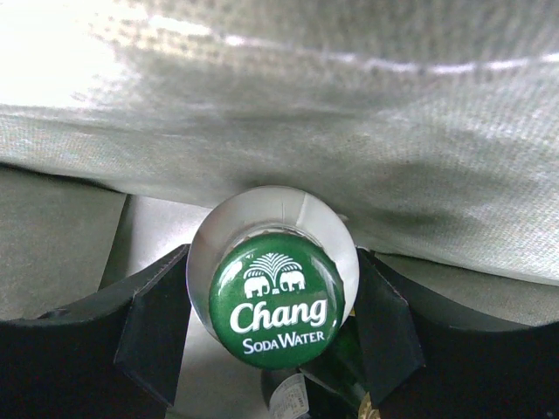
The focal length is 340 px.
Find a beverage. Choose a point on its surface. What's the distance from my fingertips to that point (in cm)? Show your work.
Where the fingertips would meet: pixel (274, 250), depth ≈ 14.9 cm
Beverage: pixel (272, 265), depth ≈ 8.4 cm
Forward = object depth - fingertip depth = 8.4 - 14.9 = -6.5 cm
Right of the fingertips ≈ 0.1 cm
Down from the fingertips ≈ -0.4 cm
Total distance = sqrt(forward^2 + right^2 + down^2) = sqrt((-6.5)^2 + 0.1^2 + (-0.4)^2) = 6.5 cm
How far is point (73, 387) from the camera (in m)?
0.06
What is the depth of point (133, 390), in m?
0.07
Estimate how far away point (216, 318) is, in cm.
8.6
